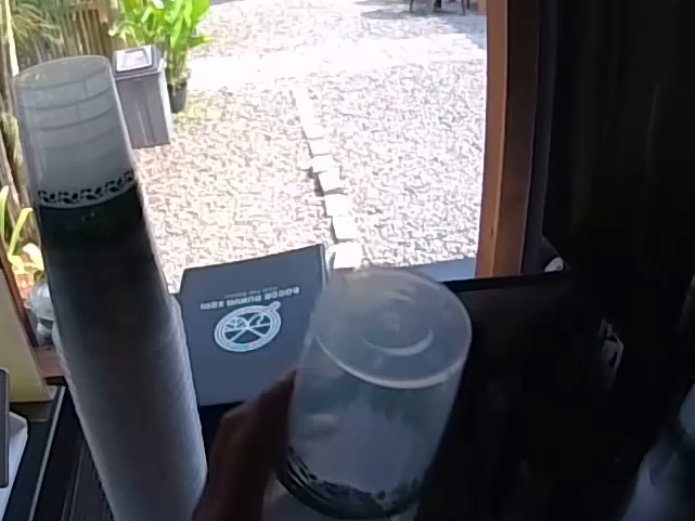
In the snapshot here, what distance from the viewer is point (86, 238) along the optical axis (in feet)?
1.199

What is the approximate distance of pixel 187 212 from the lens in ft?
12.197

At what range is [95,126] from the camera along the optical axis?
1.106 feet

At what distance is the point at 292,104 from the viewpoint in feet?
16.456

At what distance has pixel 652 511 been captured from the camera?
573mm

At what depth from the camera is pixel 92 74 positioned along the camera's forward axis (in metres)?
0.325

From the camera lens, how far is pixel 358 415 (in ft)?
1.060

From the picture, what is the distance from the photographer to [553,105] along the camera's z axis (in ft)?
2.555
